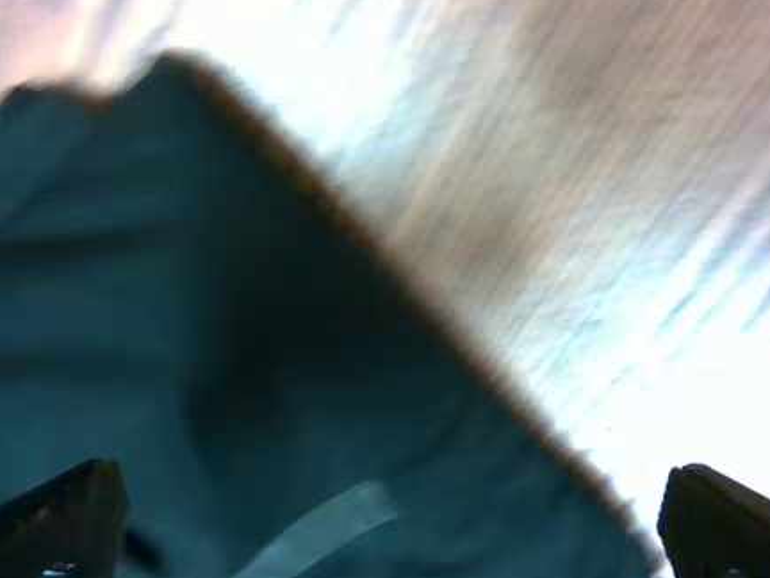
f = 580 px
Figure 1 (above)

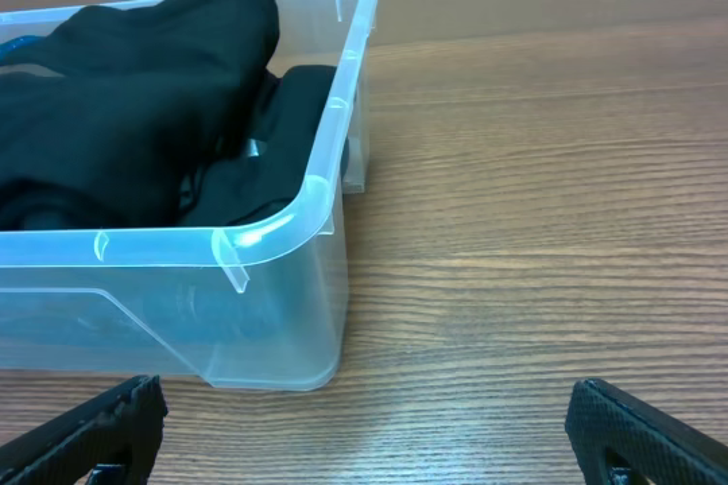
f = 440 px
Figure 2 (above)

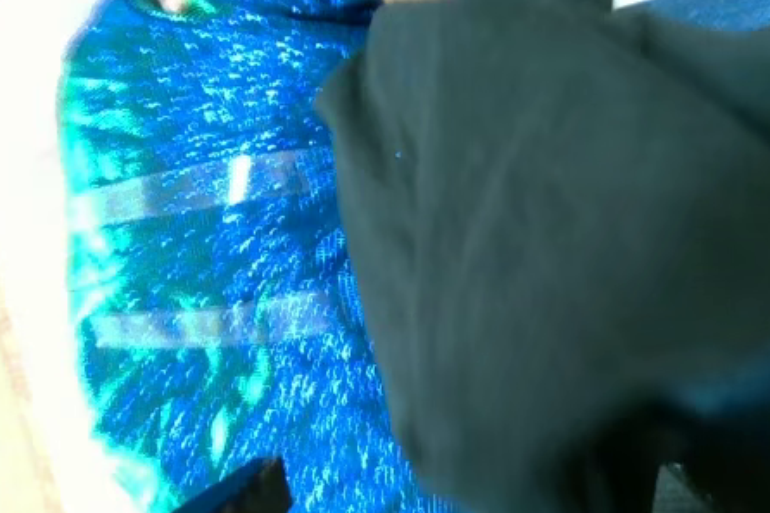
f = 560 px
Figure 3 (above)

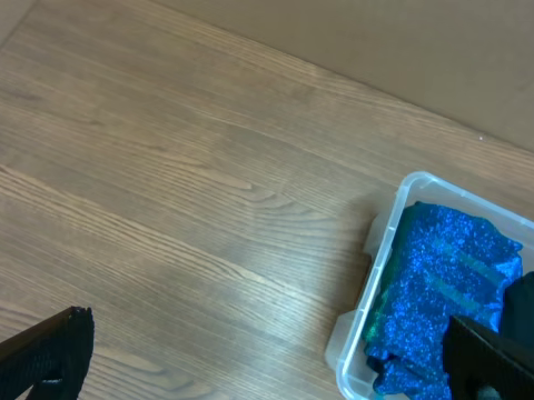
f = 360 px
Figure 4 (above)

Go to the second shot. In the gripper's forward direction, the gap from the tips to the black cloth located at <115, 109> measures 13.5 centimetres.
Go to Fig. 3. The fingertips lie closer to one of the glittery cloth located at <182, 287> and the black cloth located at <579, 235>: the black cloth.
